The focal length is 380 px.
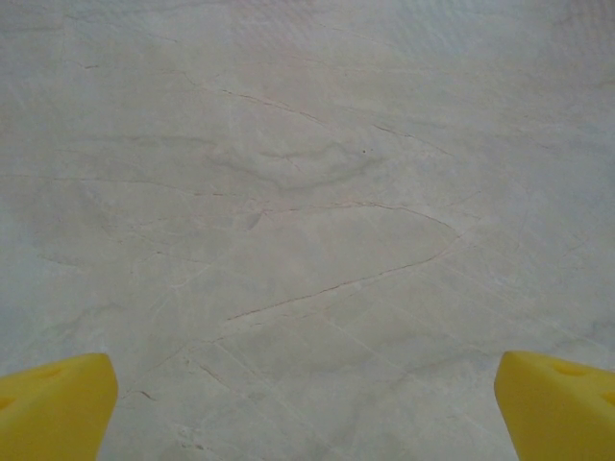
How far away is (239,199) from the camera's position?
0.640 ft

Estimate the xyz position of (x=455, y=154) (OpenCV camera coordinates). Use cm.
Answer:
(9.2, -4.6, 22.4)

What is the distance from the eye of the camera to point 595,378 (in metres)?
0.073

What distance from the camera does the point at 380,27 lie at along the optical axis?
0.311 m

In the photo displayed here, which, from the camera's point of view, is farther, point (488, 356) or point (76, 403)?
point (488, 356)

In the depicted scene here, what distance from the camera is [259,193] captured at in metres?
0.198

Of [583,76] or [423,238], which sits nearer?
[423,238]

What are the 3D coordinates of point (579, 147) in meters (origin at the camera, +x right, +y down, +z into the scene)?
(0.173, -0.053, 0.233)

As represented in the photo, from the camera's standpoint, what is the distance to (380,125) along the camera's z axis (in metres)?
0.236

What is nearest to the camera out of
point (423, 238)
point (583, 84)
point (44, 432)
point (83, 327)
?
point (44, 432)

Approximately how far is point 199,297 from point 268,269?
32 millimetres

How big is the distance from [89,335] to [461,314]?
0.155 metres

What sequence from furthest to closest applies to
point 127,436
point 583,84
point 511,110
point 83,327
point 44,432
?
point 583,84, point 511,110, point 83,327, point 127,436, point 44,432

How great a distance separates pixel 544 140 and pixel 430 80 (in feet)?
0.282

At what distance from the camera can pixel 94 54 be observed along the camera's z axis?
0.269 meters

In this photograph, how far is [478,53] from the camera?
29.4 cm

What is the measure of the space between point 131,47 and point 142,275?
19.8 cm

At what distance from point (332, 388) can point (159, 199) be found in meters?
0.124

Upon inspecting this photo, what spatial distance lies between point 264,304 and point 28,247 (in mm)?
114

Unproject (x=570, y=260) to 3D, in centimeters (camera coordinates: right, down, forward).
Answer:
(13.1, 1.4, 18.2)

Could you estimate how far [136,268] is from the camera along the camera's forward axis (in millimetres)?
169

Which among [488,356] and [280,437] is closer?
[280,437]

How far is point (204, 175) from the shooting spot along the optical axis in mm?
204
